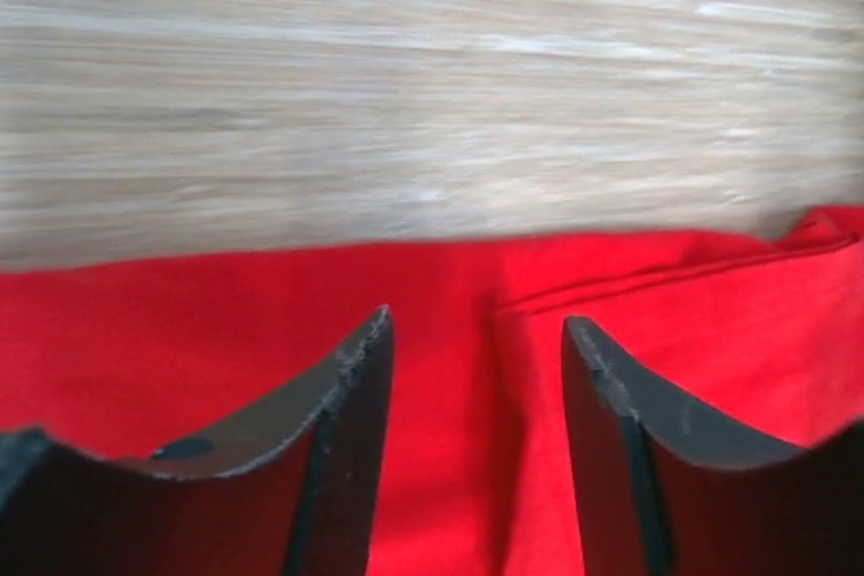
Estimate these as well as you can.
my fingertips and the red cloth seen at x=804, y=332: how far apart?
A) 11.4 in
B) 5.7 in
B)
